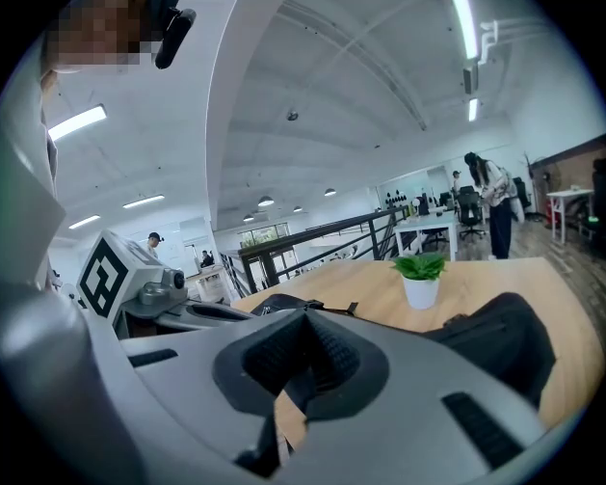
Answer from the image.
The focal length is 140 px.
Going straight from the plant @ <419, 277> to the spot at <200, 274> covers 266 cm.
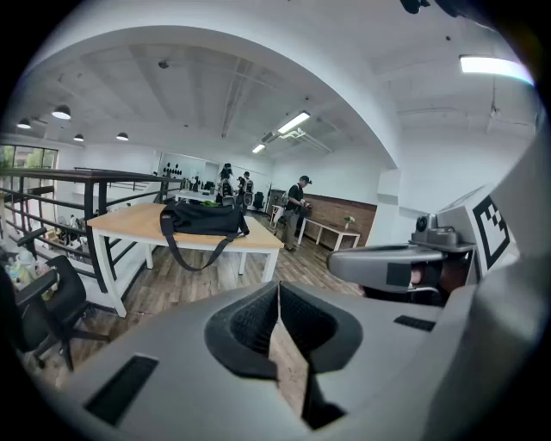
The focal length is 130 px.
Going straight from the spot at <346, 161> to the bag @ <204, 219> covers 354 cm.
